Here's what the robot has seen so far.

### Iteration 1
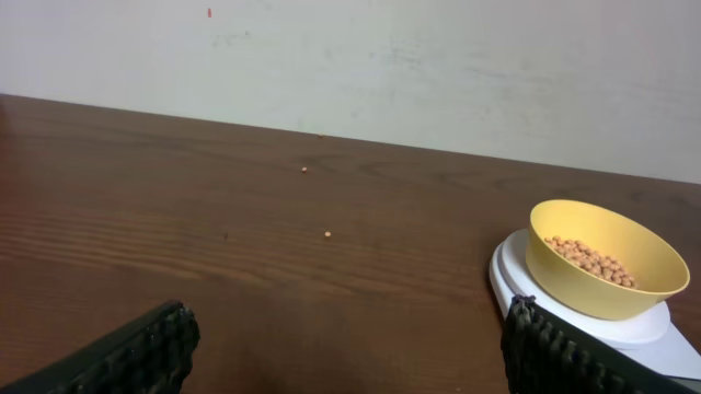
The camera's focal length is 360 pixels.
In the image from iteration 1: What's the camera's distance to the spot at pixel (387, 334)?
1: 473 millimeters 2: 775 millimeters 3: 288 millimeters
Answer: 3
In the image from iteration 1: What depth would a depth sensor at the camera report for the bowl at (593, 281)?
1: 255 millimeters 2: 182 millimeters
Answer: 1

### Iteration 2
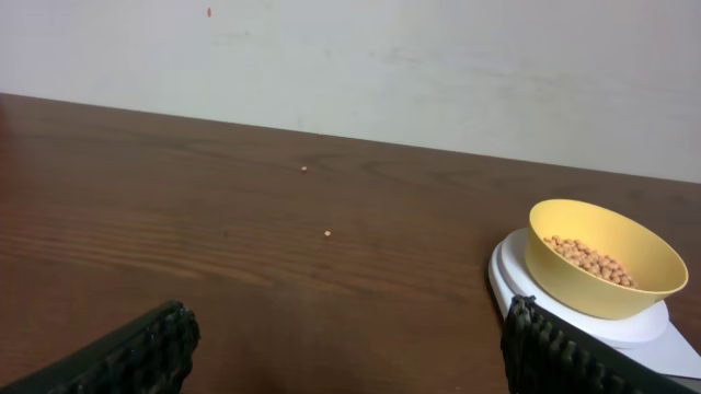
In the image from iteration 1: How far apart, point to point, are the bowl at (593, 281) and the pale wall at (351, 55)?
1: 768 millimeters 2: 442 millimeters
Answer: 2
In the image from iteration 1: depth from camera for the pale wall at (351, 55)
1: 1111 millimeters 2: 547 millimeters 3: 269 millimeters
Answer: 2
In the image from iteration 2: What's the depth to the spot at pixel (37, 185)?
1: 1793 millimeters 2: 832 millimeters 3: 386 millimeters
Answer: 3
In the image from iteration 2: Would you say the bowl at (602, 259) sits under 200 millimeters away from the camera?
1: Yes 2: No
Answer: 2
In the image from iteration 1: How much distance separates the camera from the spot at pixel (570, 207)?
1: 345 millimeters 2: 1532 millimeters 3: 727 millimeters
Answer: 1
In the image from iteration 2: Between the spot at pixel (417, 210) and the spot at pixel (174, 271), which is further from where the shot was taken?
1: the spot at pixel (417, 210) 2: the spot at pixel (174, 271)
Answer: 1
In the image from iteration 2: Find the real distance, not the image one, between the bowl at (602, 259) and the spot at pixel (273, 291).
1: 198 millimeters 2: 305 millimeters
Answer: 2
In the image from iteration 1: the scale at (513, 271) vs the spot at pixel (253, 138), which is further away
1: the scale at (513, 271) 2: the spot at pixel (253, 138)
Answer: 2
